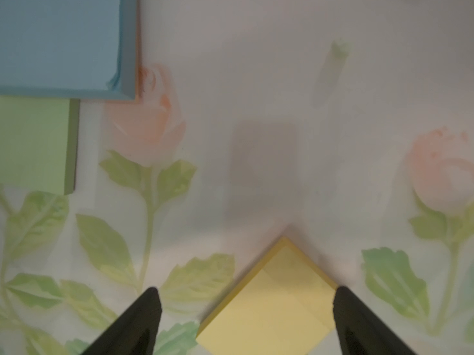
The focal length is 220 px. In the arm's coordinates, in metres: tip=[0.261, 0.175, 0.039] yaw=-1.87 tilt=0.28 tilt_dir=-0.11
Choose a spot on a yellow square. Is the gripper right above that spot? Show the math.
Yellow square: pixel (273, 317)
Going straight down, the gripper lands at: (251, 249)
Error right in the picture ≈ 0.012 m
Error up in the picture ≈ -0.037 m
Picture right, in the arm's axes = (cos(yaw), sin(yaw)) = (cos(-1.87), sin(-1.87)) = (-0.295, -0.956)
Picture up, in the arm's axes = (-sin(yaw), cos(yaw)) = (0.956, -0.295)
Move = error right × picture right + error up × picture up = 0.012 × (-0.295, -0.956) + (-0.037) × (0.956, -0.295) = (-0.039, -0.001) m
Goal = tip + move = (0.261, 0.175) + (-0.039, -0.001) = (0.222, 0.174) m
Length of the move = √((-0.039)² + (-0.001)²) = 0.039 m
Lined up (within 0.02 m)? 0.039 ≥ 0.02, so no
